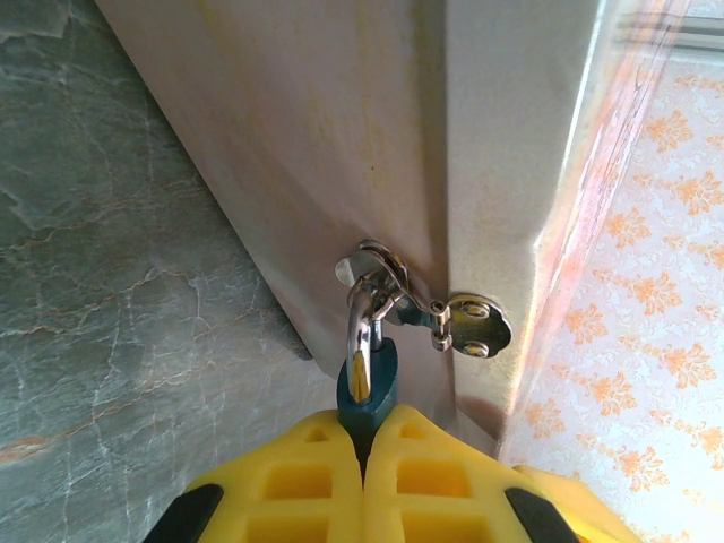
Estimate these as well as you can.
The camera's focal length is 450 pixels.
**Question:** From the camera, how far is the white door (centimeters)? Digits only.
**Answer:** 5.6

